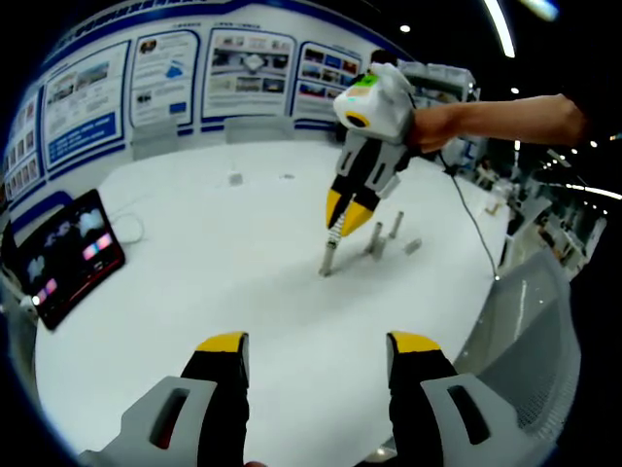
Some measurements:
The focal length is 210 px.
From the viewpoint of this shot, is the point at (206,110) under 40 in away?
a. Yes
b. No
b
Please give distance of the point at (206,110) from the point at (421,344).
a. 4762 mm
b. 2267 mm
b
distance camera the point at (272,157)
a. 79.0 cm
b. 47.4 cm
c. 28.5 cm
a
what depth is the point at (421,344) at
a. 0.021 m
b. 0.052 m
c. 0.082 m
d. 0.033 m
c
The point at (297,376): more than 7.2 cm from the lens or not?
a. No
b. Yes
b
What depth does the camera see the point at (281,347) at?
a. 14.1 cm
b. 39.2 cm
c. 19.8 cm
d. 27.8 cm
c
